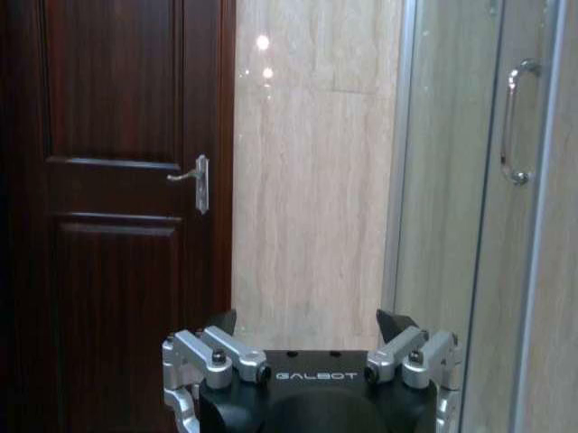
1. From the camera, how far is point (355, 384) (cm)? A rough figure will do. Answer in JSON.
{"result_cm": 13}
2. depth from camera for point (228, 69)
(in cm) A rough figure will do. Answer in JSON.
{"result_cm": 89}
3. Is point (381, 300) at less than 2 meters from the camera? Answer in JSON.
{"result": true}
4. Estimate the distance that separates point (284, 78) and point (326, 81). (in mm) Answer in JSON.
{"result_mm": 135}
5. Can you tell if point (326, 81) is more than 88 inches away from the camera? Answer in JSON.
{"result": false}
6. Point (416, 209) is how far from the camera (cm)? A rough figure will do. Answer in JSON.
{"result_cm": 90}
